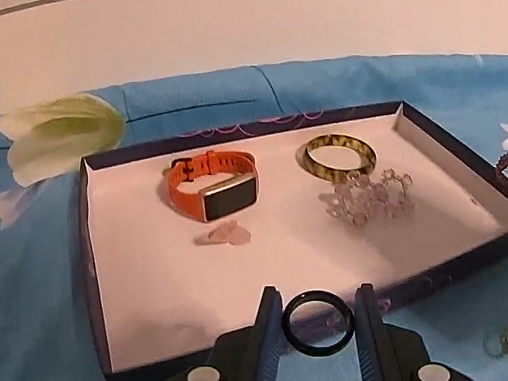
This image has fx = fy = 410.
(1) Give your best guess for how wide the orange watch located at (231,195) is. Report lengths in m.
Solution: 0.063 m
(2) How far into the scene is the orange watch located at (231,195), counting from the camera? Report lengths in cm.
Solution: 27.1 cm
